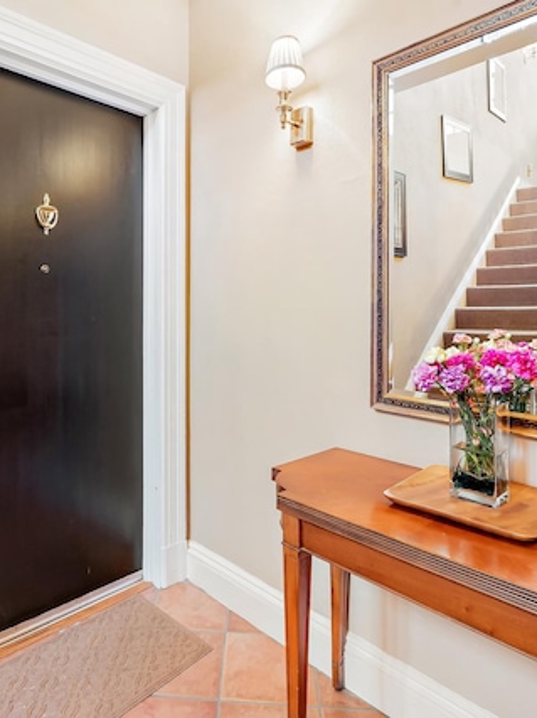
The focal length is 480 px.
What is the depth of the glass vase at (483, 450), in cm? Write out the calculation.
Edge pixels: (479, 394), (482, 505)
Actual size ≈ 24.5 cm
Apparent size = sqrt((482 - 479)^2 + (505 - 394)^2) = 111 px
Depth = focal length * actual size / apparent size = 480 * 24.5 / 111 = 105.9 cm
